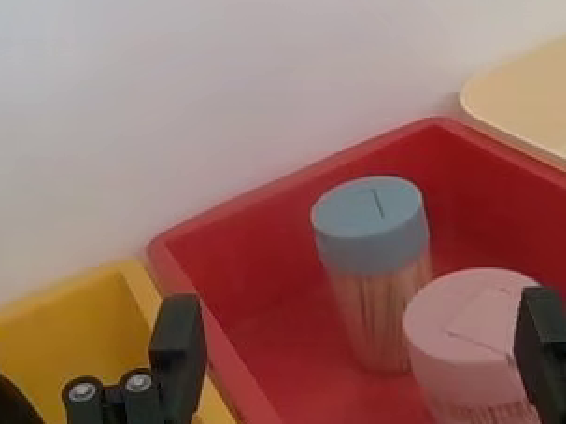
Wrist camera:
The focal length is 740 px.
Question: Can you tell how far the blue-lidded jar at column 370, row 262 is from the camera?
1) 18.7 centimetres
2) 31.6 centimetres
Answer: 2

Question: How far does the camera sit from point column 296, row 64?
1) 135.9 centimetres
2) 21.9 centimetres
3) 74.0 centimetres
4) 40.3 centimetres
Answer: 4

Question: Is point column 398, row 111 out past 20 centimetres from the camera?
1) No
2) Yes
Answer: 2

Question: What distance separates point column 322, row 368 from the camera?
1) 24.8 centimetres
2) 53.6 centimetres
3) 36.5 centimetres
4) 16.9 centimetres
Answer: 3

Question: Find the depth of point column 488, row 79.
1) 117.3 centimetres
2) 45.8 centimetres
3) 73.3 centimetres
4) 28.6 centimetres
Answer: 2

